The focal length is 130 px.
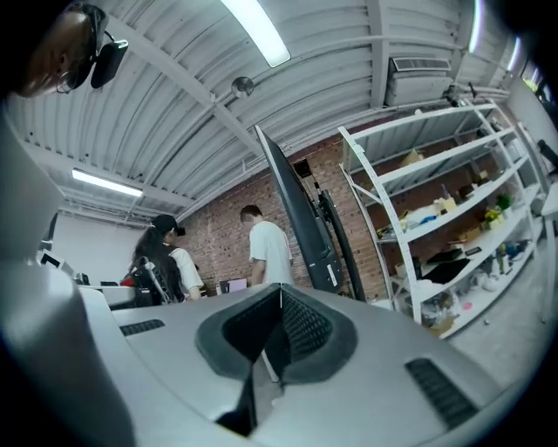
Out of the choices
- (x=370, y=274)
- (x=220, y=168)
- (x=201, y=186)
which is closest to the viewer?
(x=370, y=274)

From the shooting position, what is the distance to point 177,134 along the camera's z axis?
50.84 inches

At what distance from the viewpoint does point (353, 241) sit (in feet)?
4.353

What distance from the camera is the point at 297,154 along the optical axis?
1.812 metres

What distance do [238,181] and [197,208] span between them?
118.9 cm

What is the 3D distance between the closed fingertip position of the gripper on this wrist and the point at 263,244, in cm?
83.0

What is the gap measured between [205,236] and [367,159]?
110.82 inches

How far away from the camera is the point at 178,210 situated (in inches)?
116.26

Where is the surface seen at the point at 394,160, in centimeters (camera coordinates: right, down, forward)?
(139.0, -74.0, 122.6)

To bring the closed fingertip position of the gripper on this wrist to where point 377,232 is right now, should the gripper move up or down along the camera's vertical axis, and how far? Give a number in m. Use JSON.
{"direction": "down", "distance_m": 0.062}

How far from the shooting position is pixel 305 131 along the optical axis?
188.6 cm

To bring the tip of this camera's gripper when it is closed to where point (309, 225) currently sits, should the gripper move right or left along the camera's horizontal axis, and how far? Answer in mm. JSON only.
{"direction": "right", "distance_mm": 103}

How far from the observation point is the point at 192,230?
100.47 inches

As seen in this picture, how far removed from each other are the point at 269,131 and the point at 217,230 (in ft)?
6.054

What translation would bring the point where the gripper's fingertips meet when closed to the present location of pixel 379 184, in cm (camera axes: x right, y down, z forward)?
(67.6, -29.7, 64.5)

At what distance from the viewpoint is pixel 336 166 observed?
5.075 ft

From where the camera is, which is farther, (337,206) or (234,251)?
(234,251)

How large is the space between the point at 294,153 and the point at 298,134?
0.419m

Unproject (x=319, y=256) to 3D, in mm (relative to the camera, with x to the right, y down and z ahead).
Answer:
(106, 96, 344)

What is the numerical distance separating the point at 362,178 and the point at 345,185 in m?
0.219

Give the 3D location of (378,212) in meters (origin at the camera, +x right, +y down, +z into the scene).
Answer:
(1.077, -0.090, 1.250)

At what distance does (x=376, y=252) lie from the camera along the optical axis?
120.3 centimetres

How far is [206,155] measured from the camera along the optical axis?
1.832m

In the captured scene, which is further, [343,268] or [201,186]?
[201,186]

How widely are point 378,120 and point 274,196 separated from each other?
6.457 feet

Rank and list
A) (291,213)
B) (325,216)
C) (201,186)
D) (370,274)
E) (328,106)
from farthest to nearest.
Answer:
(201,186) → (328,106) → (370,274) → (325,216) → (291,213)

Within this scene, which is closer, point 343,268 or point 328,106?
point 343,268
